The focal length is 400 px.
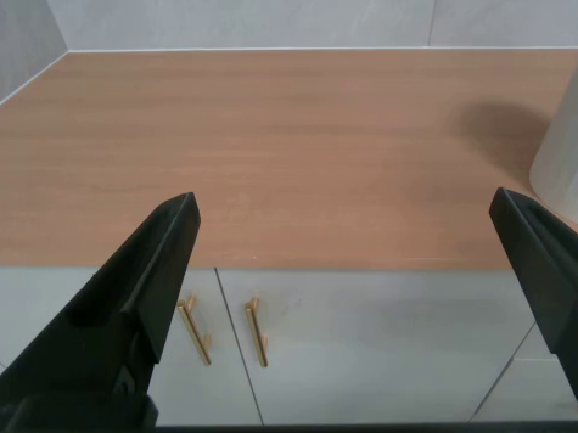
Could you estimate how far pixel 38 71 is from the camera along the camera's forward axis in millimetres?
815

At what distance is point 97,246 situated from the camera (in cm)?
45.2

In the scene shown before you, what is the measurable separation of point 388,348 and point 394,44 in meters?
0.640

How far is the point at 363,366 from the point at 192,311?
29.2 centimetres

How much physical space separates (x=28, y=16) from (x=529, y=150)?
922 mm

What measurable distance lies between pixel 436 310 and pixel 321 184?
21.6cm

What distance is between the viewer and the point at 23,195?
0.527m

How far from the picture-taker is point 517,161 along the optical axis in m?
0.529

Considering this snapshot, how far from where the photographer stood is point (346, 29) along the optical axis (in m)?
0.834

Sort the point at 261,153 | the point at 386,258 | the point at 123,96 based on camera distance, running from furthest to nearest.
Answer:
1. the point at 123,96
2. the point at 261,153
3. the point at 386,258

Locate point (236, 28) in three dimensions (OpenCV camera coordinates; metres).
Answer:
(-0.110, -0.397, 0.845)

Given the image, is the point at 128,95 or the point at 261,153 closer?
the point at 261,153

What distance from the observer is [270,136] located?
0.601 m

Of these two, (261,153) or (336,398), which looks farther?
(336,398)

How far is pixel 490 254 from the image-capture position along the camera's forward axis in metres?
0.406

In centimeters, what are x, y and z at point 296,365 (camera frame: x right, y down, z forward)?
(1.2, 23.7, 62.6)

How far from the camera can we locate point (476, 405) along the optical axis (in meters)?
0.746

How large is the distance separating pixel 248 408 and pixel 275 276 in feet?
1.576

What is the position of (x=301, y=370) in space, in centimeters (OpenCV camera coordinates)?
(2.0, 24.9, 63.7)

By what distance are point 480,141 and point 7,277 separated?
0.632m

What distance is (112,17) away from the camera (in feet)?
2.770

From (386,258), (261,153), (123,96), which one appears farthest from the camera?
(123,96)
